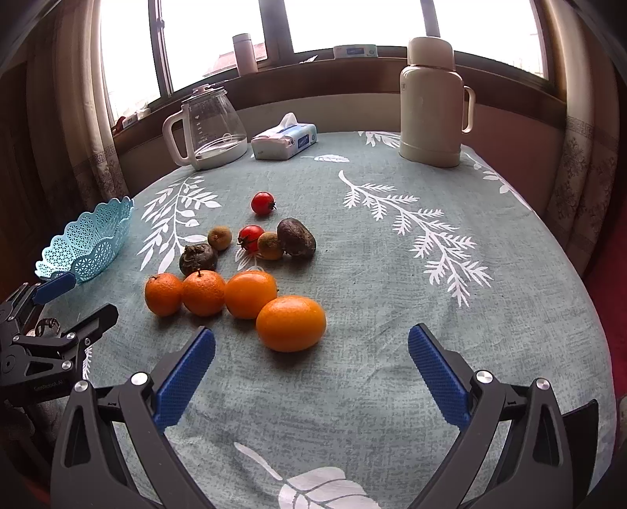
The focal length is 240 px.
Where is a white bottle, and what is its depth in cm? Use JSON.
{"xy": [432, 89], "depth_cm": 28.4}
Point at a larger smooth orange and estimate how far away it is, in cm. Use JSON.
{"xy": [292, 322], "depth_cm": 14.0}
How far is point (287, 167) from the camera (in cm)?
39.6
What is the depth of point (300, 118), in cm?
64.6
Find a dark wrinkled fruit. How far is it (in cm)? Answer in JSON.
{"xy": [297, 241], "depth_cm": 20.6}
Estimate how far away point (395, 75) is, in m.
0.504
